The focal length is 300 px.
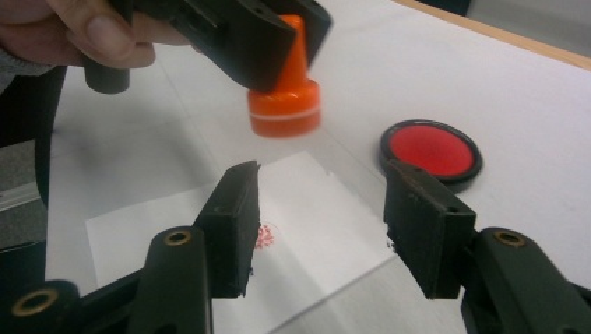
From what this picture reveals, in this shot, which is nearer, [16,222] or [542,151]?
[542,151]

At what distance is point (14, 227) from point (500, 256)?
4.658 feet

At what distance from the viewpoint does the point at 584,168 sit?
0.213 metres

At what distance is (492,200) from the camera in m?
0.193

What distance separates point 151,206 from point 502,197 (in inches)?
8.84

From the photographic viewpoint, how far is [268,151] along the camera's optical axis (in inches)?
9.04

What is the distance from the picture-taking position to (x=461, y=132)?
22.3 centimetres

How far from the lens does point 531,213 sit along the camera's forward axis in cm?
18.5

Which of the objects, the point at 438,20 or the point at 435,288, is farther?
the point at 438,20

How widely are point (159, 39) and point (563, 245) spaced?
0.253m

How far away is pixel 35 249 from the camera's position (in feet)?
0.939

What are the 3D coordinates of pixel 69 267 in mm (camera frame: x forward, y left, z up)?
(162, 122, -54)

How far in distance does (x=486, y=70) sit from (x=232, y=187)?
1.126 feet

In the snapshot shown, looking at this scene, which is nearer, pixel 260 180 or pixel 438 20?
pixel 260 180

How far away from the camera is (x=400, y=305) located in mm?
146

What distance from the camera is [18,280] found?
0.254m

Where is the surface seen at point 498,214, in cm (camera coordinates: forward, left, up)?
(18.5, -12.4, -2.9)
